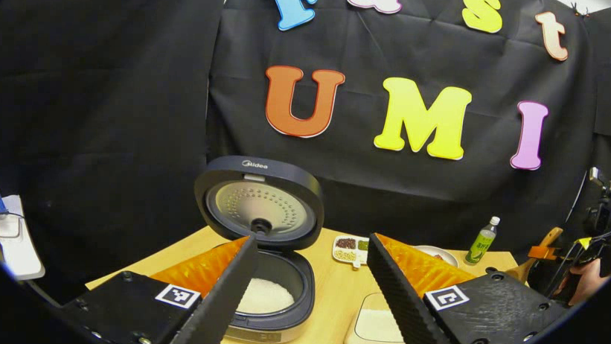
measured depth of the open rice cooker at (270, 298): 426 millimetres
pixel (337, 159) camera distance: 854 millimetres
sensor-to-pixel (129, 217) distance: 737 millimetres
pixel (176, 13) distance from lens: 601 millimetres
deeper object, pixel (442, 136) vs pixel (421, 266): pixel (442, 136)
straight-line distance the open rice cooker at (270, 298) to pixel (442, 136): 757 millimetres
farther one between pixel (289, 308) and pixel (336, 88): pixel (336, 88)
